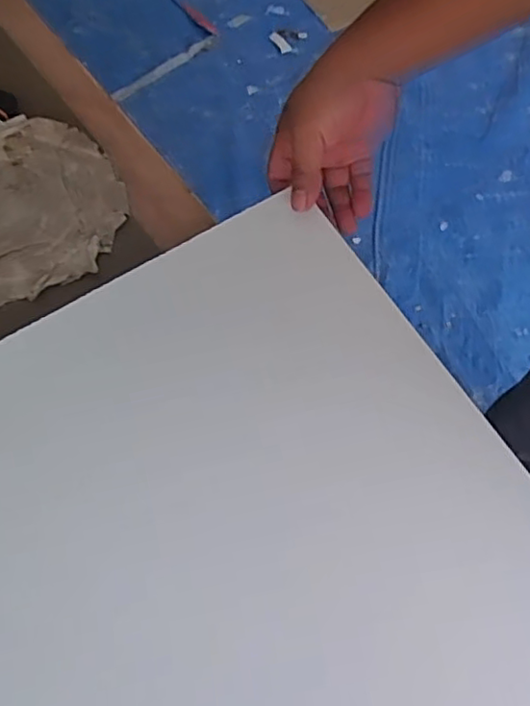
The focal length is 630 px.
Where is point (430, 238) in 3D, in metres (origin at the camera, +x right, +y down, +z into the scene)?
(0.328, -0.231, 1.277)

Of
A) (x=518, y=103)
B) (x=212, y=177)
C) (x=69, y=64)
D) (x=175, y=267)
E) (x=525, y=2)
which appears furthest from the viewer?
(x=518, y=103)

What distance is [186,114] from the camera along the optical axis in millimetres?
1354

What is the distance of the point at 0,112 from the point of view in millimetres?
511

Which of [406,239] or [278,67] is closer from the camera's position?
[406,239]

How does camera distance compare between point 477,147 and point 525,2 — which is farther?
point 477,147

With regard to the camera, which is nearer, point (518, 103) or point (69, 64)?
point (69, 64)

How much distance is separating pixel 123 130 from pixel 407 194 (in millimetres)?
865

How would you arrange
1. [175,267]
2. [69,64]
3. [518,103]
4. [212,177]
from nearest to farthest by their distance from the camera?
[175,267] < [69,64] < [212,177] < [518,103]

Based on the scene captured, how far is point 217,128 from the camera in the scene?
134.1 cm

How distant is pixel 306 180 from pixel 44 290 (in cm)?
21.9

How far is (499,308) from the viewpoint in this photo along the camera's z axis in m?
1.235

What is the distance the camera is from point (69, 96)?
1.833ft

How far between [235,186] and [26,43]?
0.708 meters

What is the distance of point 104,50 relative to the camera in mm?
1396

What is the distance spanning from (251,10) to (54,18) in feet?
1.556

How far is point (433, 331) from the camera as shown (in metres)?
1.204

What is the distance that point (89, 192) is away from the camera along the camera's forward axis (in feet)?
1.659

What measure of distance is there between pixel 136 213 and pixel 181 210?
38mm

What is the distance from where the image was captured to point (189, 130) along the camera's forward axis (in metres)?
1.334

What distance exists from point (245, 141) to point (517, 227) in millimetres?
585

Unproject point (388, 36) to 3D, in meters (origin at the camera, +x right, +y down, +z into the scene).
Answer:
(0.082, -0.213, 0.416)

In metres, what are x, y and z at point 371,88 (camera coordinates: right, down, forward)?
(0.077, -0.192, 0.452)
